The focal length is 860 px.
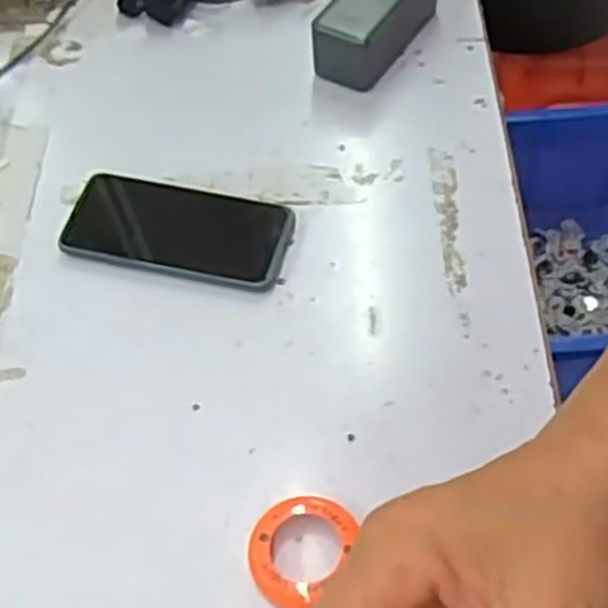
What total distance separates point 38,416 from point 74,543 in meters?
0.094

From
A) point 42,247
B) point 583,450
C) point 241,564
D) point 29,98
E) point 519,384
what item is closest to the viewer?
point 583,450

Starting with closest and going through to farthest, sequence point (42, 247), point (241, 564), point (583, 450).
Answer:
point (583, 450)
point (241, 564)
point (42, 247)

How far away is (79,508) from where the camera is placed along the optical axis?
524mm

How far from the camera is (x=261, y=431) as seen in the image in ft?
1.781

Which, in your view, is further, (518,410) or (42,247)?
(42,247)

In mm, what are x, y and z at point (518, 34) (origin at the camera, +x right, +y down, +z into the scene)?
(289, -358, 1185)

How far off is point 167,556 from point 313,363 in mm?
155

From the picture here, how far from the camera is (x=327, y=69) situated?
71.5cm

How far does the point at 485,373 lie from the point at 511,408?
31mm

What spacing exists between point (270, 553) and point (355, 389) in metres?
0.127

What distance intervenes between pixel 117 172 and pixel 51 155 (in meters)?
0.066

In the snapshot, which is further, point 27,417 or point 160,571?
point 27,417

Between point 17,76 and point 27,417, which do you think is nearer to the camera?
point 27,417

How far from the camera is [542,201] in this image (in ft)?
3.297

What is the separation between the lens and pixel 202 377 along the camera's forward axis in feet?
1.858

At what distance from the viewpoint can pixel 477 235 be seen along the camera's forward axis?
0.626 meters

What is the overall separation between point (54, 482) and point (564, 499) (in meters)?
0.384

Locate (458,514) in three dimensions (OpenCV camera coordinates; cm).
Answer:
(4.3, 5.8, 23.1)

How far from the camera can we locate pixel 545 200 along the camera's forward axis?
3.294 feet

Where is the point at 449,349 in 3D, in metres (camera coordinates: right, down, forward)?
(0.098, 0.032, 0.573)

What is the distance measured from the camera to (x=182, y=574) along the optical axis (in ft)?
1.624

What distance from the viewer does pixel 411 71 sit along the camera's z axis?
0.741m
